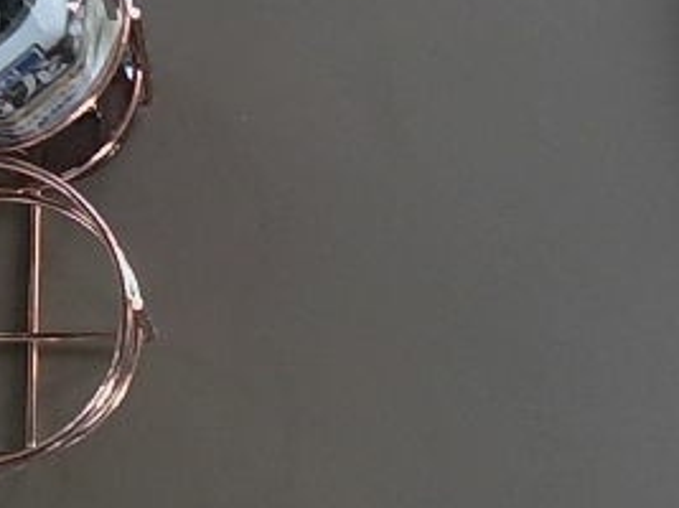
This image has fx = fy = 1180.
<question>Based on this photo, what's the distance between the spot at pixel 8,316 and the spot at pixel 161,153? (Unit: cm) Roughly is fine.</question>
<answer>8 cm</answer>
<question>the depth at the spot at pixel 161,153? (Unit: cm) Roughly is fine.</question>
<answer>44 cm</answer>
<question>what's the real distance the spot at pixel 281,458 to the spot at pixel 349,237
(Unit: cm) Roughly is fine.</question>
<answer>9 cm</answer>
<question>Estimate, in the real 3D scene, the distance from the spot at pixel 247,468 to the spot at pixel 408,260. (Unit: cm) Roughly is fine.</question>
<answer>10 cm</answer>
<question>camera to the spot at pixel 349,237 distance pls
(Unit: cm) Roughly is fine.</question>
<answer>45 cm</answer>
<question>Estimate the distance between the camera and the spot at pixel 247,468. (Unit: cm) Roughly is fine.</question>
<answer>43 cm</answer>
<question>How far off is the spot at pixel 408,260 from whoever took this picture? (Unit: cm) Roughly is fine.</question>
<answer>45 cm</answer>
